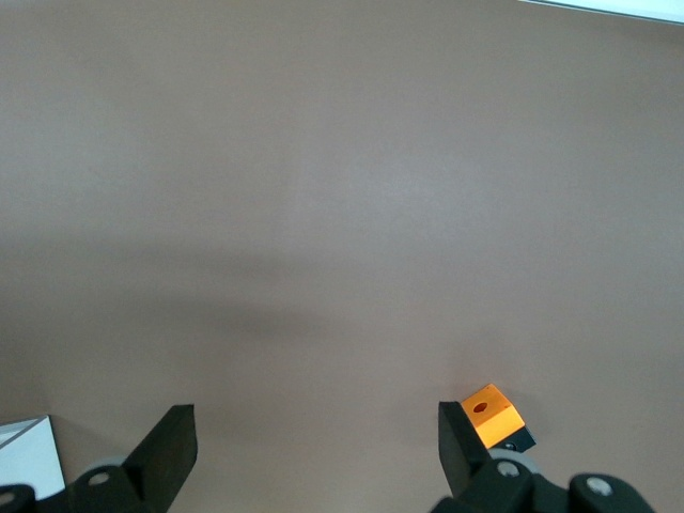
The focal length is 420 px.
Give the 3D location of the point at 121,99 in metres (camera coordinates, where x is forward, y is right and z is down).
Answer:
(0.561, -0.305, -0.217)

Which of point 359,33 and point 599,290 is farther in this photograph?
point 599,290

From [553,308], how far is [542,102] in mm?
293

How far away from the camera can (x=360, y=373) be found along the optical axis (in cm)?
60.2

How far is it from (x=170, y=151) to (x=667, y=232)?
0.716m

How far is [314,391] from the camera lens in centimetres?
60.3

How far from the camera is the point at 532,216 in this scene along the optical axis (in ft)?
1.923

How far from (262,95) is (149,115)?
0.519 feet

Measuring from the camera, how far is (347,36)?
1.833 ft

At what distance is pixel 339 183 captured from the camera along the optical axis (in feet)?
1.893

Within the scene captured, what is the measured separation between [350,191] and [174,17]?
33.2 centimetres

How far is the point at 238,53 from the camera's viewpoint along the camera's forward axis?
1.831 ft

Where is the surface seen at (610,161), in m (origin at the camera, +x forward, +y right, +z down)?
(0.581, 0.377, -0.137)

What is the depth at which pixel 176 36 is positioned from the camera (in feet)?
1.819

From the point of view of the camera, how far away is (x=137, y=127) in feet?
1.853

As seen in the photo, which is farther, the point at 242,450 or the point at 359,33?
the point at 242,450
